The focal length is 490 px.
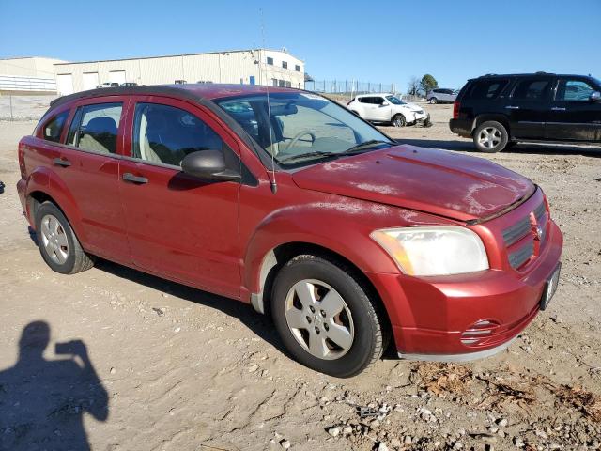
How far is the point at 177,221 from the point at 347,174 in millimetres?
1274

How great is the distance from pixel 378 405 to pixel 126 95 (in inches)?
117

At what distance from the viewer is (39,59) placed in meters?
76.2

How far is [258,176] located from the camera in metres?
3.07

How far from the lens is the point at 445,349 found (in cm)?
260

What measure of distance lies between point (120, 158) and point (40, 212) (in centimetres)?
151

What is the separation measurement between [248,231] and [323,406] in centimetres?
113

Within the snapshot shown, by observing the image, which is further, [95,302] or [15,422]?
[95,302]

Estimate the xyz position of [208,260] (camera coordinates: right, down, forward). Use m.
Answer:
(-0.63, 0.24, 3.38)

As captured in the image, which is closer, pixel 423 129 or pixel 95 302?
pixel 95 302

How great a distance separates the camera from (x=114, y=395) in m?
2.90

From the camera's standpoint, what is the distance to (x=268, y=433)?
255cm

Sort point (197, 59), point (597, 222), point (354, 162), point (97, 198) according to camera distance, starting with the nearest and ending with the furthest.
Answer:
point (354, 162) < point (97, 198) < point (597, 222) < point (197, 59)

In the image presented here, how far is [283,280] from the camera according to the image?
9.81 ft

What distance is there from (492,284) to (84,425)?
228 centimetres

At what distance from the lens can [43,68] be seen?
76.6 m

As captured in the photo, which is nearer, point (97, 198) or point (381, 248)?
point (381, 248)

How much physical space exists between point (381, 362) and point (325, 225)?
1.06 meters

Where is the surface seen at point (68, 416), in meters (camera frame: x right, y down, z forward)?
(-1.28, 1.05, 2.71)

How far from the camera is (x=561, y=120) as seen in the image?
1137cm

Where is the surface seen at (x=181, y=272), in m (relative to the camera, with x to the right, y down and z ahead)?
(-0.87, 0.34, 3.60)

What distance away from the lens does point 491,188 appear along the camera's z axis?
117 inches

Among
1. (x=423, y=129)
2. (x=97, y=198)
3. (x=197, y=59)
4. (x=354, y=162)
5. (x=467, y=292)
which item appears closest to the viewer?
(x=467, y=292)
